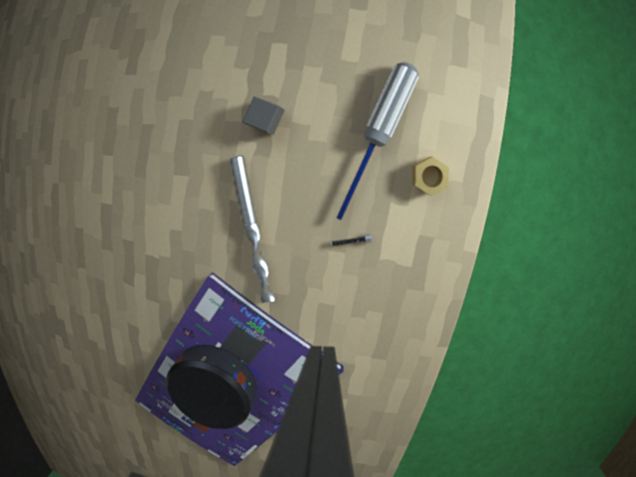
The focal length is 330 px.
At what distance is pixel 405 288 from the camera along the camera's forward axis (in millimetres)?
267

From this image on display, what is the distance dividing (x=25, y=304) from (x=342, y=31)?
20.04 inches

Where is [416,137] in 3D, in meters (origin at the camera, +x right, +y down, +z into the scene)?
(0.076, -0.078, 0.237)

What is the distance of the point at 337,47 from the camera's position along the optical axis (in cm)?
22.5

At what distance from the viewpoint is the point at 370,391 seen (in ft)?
0.969

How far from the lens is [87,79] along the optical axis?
0.246 m

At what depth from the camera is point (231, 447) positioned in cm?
32.4

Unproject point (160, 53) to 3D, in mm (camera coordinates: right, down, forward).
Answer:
(-142, -163, 236)

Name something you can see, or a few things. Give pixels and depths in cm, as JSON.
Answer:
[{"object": "block", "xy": [263, 115], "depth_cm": 22.3}, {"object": "book", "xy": [247, 342], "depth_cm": 28.2}, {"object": "nut", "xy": [440, 180], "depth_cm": 23.3}, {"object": "bolt", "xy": [353, 240], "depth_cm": 25.5}, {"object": "screwdriver", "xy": [385, 117], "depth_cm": 21.8}, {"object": "can", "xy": [212, 387], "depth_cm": 25.8}]

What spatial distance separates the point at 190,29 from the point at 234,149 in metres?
0.120

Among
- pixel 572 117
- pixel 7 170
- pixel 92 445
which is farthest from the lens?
pixel 572 117

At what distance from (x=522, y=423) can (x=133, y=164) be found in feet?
6.361

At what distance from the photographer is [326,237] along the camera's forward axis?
26.2 centimetres

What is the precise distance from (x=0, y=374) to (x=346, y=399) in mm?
647

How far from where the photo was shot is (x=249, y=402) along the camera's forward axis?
0.867 feet

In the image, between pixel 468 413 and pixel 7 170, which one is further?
pixel 468 413

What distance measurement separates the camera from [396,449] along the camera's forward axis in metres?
0.315

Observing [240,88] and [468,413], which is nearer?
[240,88]
